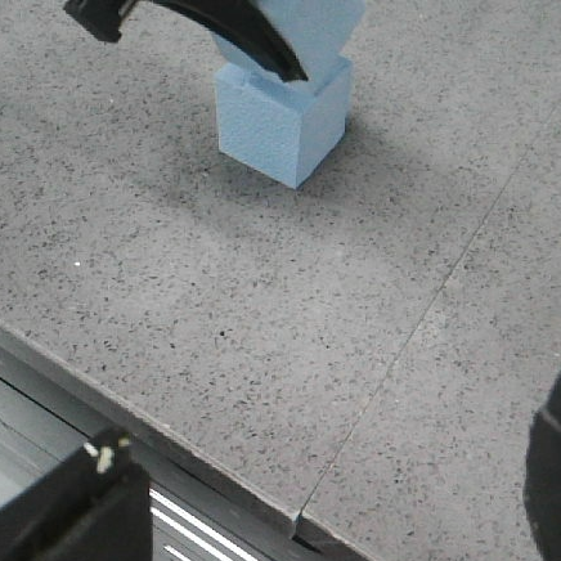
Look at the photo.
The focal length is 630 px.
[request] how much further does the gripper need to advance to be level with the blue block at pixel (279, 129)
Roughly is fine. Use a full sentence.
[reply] Measured along the approach axis, the fingertips are short of the blue block at pixel (279, 129) by 0.28 m.
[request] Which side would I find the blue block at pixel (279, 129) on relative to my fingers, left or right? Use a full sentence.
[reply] Compared with the jaws, the blue block at pixel (279, 129) is off to the left.
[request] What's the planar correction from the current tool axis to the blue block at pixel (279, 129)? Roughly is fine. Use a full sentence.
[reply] The in-plane displacement from the gripper axis to the blue block at pixel (279, 129) amounts to 0.03 m left and 0.03 m up.
